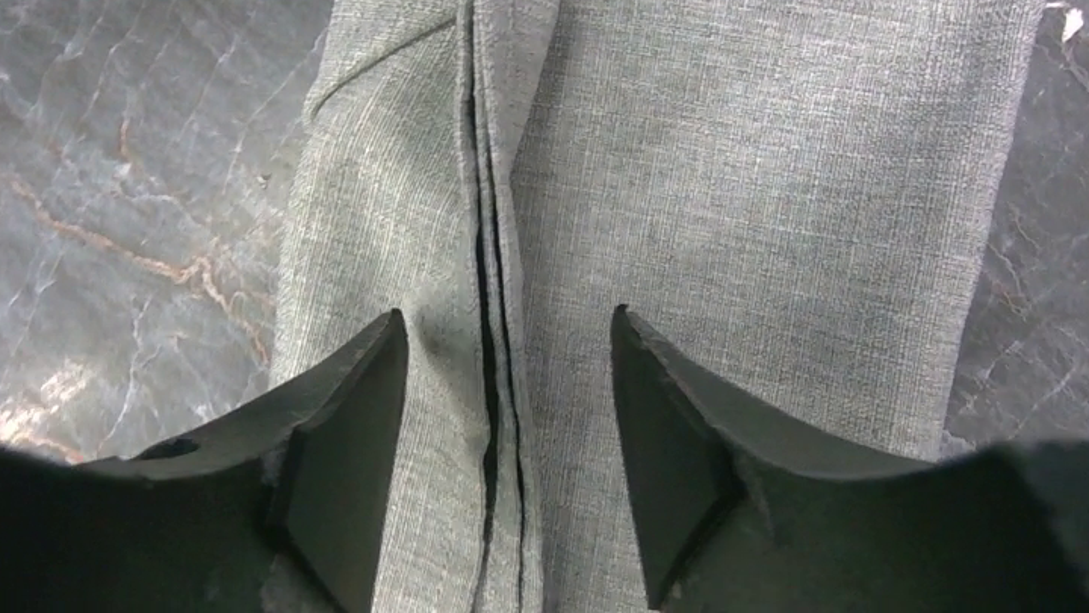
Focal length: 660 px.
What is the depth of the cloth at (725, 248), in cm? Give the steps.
True size: about 16.8 cm
Edge pixels: (283, 248), (980, 248)
Size in the image = 980 - 283 = 697 px
Distance = focal length * true size / size in the image = 660 * 16.8 / 697 = 15.9 cm
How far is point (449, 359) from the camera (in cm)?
16.0
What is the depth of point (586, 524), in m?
0.170
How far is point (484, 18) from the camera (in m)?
0.143
